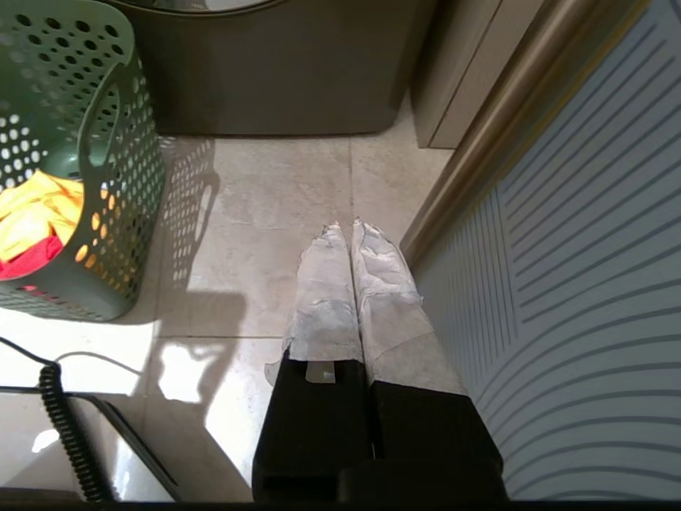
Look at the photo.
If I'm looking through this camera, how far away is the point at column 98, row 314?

About 62.4 centimeters.

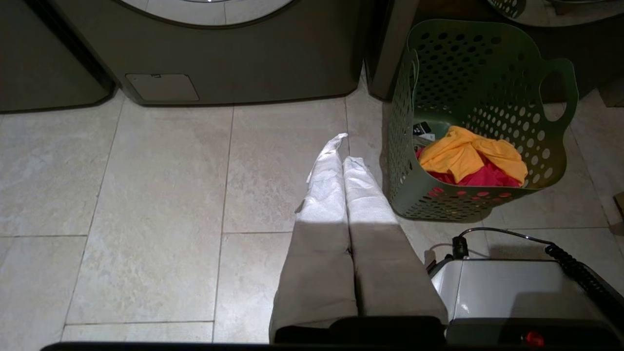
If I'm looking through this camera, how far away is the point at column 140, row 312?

About 68.6 centimeters.

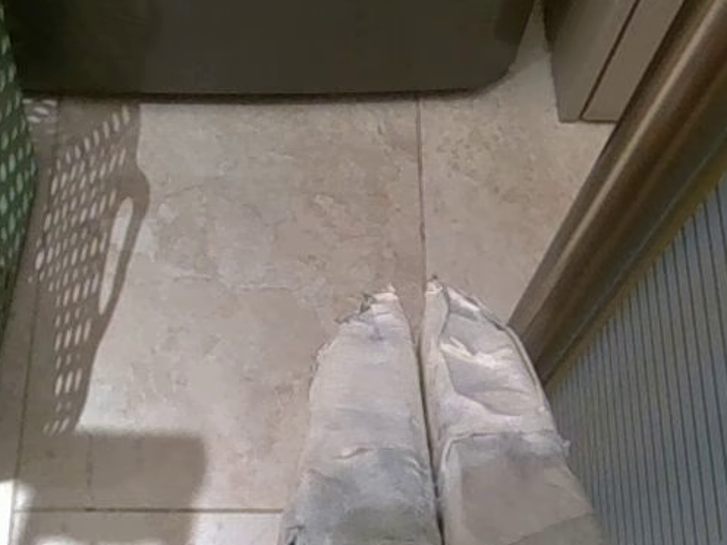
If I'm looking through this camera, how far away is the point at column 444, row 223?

About 82.0 centimeters.

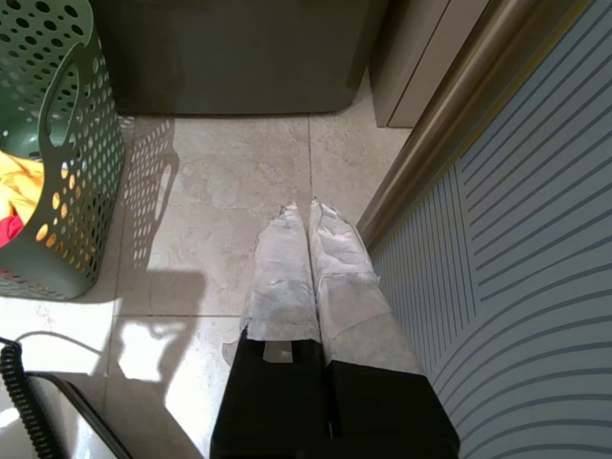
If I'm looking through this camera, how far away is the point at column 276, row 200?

About 79.3 centimeters.

